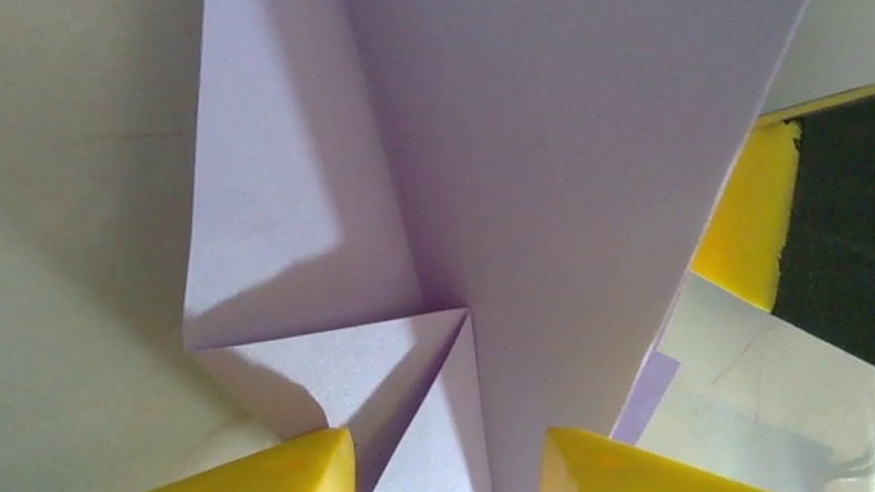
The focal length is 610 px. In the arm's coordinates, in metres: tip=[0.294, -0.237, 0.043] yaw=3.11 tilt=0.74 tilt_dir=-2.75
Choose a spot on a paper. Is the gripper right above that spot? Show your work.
Paper: pixel (445, 174)
Going straight down, the gripper lands at: (382, 419)
Offset right in the picture: about 0.012 m
Offset up in the picture: about 0.042 m
Picture right, in the arm's axes = (cos(yaw), sin(yaw)) = (cos(3.11), sin(3.11)) = (-1.000, 0.032)
Picture up, in the arm's axes = (-sin(yaw), cos(yaw)) = (-0.032, -1.000)
Move = offset right * picture right + offset up * picture up = 0.012 * (-1.000, 0.032) + 0.042 * (-0.032, -1.000) = (-0.013, -0.042) m
Goal = tip + move = (0.294, -0.237) + (-0.013, -0.042) = (0.281, -0.279) m
Length of the move = sqrt((-0.013)^2 + (-0.042)^2) = 0.044 m
Lined up (within 0.02 m)? 0.044 >= 0.02, so no
